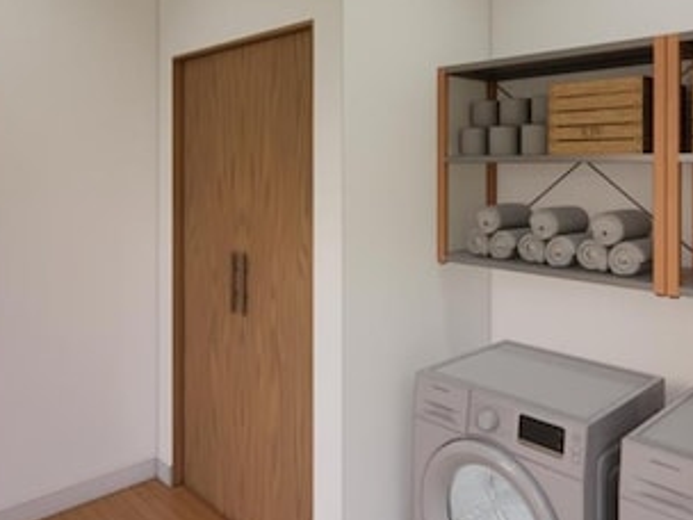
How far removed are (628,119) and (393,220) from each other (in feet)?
2.75

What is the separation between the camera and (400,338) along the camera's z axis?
2494 mm

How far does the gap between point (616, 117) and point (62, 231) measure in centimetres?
230

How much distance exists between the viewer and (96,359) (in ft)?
10.5

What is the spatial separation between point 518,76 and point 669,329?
1.10 m

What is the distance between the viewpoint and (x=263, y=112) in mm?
2749

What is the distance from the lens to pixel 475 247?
2.53 meters

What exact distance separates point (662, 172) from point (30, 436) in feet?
8.91

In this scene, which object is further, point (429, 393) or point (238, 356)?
point (238, 356)

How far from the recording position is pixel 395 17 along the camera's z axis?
2.42 metres

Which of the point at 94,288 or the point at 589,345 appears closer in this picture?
the point at 589,345

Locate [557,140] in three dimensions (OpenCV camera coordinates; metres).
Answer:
(0.70, -0.39, 2.26)

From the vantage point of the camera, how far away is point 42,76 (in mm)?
2954

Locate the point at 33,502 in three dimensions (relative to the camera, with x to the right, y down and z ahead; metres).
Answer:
(-1.37, 1.07, 3.01)

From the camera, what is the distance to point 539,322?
2649 millimetres

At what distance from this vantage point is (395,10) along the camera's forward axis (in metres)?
2.42

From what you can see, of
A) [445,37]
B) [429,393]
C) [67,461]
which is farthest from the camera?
[67,461]

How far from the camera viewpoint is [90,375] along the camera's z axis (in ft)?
10.4

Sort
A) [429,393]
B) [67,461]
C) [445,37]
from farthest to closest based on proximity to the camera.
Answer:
[67,461] > [445,37] > [429,393]

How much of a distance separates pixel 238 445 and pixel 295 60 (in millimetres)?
1610

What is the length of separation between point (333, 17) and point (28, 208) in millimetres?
1568

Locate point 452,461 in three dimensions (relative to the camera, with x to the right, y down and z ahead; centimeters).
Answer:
(33, 63, 211)
